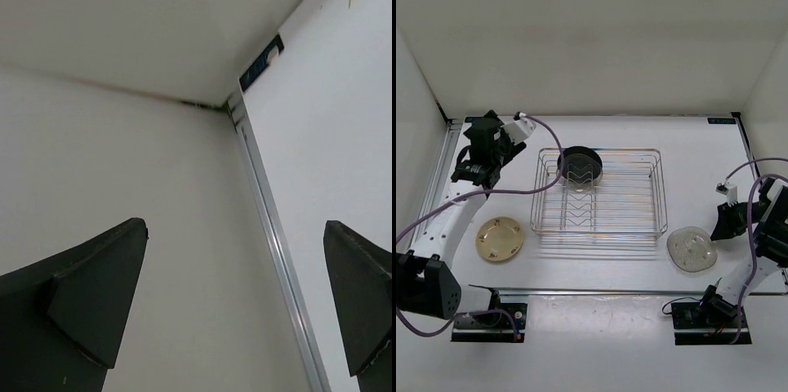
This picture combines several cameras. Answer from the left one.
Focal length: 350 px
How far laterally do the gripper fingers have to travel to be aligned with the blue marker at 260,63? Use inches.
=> right 1.0 inches
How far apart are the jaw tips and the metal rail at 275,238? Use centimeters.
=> 40.2 centimeters
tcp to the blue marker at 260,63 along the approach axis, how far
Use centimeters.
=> 41.5 centimeters
